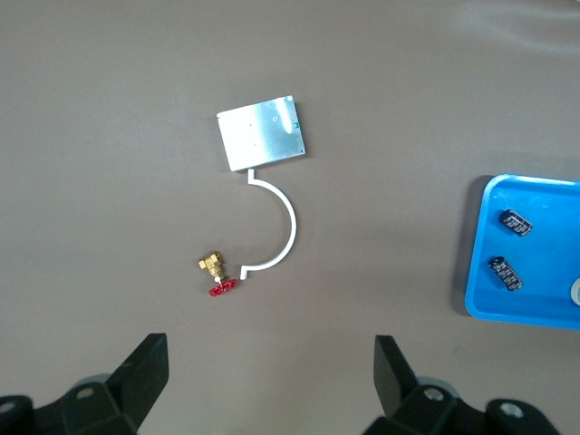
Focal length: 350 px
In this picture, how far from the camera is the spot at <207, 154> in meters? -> 0.627
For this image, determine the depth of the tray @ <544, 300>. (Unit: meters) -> 0.654
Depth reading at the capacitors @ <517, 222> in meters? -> 0.614
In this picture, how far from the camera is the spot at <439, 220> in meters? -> 0.641
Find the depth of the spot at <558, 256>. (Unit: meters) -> 0.645
